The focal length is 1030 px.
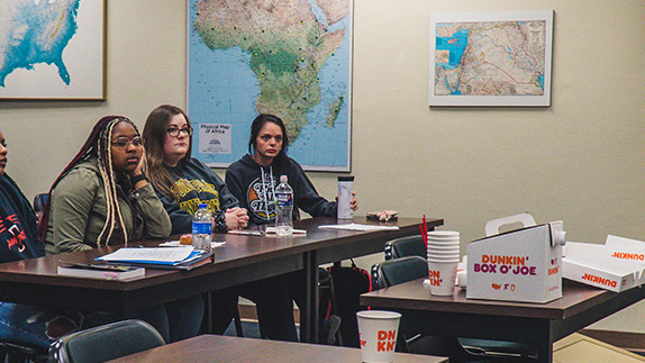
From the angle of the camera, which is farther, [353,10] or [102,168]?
[353,10]

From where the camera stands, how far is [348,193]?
5288 mm

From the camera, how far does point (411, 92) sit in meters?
6.31

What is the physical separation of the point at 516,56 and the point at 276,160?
1554 millimetres

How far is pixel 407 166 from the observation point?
6365 mm

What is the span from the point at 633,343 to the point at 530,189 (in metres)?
1.08

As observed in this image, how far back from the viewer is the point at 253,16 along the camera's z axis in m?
6.67

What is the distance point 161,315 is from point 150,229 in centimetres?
61

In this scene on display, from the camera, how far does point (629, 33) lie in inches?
225

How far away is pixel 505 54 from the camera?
6015 millimetres

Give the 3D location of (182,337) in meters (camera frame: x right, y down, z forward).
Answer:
(-0.57, 0.64, 4.27)

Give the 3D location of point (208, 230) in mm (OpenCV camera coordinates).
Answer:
(-432, 189, 3987)

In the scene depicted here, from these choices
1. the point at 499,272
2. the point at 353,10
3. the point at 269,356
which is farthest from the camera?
the point at 353,10

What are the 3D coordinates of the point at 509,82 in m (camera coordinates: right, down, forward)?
(1.11, -0.59, 6.00)

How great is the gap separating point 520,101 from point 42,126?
3466 mm

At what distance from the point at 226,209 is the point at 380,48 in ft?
5.54

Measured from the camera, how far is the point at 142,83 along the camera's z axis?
7089mm

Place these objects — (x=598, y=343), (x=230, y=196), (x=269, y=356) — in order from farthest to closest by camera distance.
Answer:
(x=230, y=196)
(x=598, y=343)
(x=269, y=356)

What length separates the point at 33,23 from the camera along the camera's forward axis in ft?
24.2

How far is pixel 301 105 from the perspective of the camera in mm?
6598

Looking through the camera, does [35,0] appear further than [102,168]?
Yes

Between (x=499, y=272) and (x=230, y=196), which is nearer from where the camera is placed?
(x=499, y=272)

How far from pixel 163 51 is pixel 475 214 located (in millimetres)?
2406
